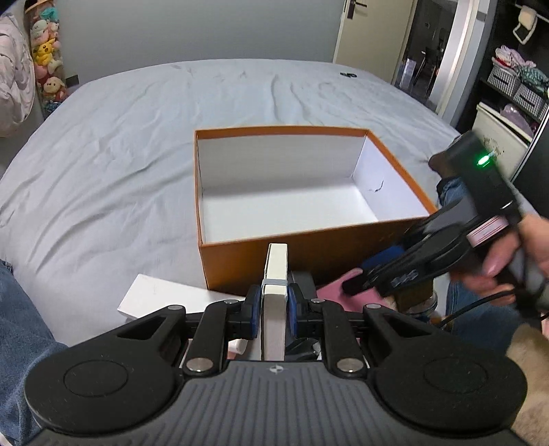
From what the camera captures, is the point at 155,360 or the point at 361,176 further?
the point at 361,176

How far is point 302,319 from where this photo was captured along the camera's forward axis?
9.6 cm

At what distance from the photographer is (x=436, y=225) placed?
8.08 inches

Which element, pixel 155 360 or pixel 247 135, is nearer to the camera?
pixel 155 360

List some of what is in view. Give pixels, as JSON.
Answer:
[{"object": "grey bedsheet", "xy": [120, 154]}, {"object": "flat white-edged box", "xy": [276, 270]}, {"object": "open orange box", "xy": [343, 250]}]

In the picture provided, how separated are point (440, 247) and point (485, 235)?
41 mm

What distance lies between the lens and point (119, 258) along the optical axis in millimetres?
280

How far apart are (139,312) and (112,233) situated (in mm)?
151

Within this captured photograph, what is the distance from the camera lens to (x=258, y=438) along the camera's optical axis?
37 mm

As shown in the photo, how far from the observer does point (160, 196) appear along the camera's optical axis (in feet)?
1.190

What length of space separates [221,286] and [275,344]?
142 mm

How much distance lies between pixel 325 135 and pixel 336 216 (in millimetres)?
120

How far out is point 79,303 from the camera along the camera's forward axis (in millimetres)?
231

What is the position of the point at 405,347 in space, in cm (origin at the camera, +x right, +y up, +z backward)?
(3.6, -3.4, -6.3)

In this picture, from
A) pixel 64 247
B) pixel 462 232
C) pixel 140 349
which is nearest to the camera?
pixel 140 349

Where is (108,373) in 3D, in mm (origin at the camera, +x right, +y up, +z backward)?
(-45, -37, -47)

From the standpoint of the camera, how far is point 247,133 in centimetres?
32.9

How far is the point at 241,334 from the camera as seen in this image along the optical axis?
95 mm
